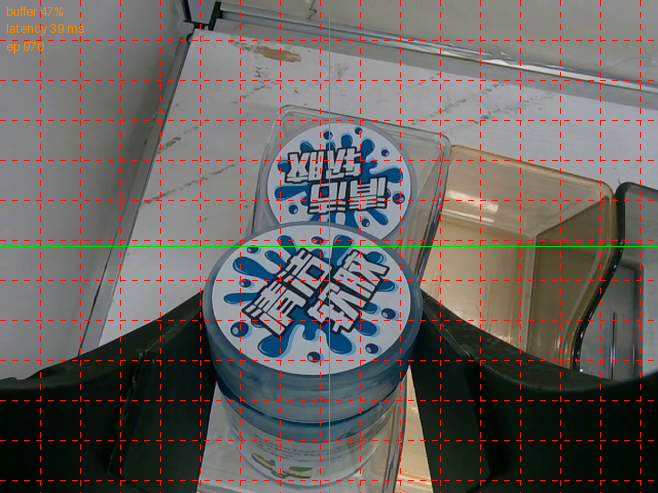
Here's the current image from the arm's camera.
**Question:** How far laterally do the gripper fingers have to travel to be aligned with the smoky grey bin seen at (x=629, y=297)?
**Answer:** 18.2 cm right

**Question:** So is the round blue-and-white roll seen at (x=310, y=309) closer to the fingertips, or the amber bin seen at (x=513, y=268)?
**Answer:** The round blue-and-white roll

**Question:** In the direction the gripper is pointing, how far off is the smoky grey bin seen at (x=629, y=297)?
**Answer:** 4.5 cm

